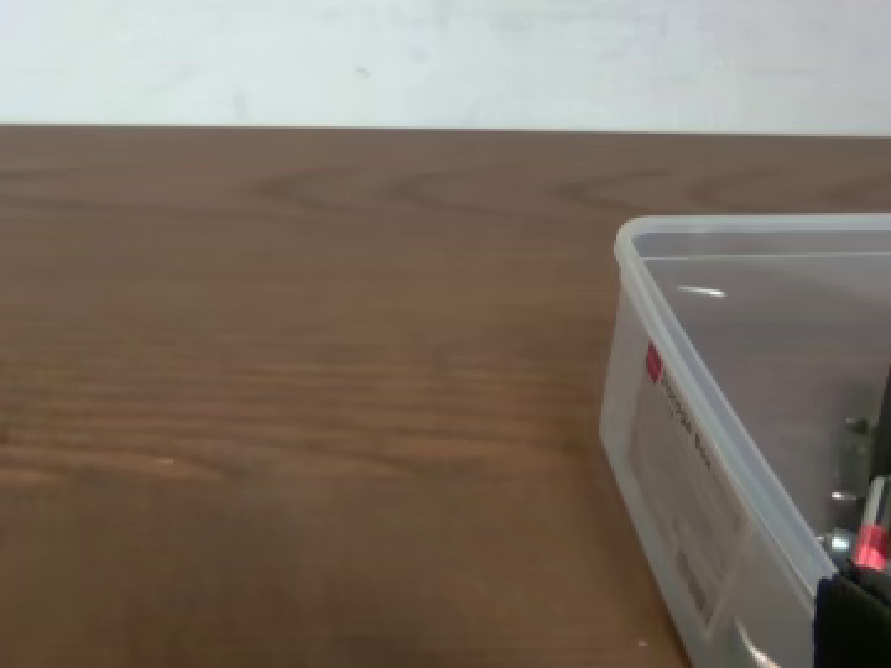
The forward distance from the fingertips along the gripper's axis to the container at (770, 300) is 234 millimeters.
In the photo, the container at (770, 300) is found to the right of the gripper.
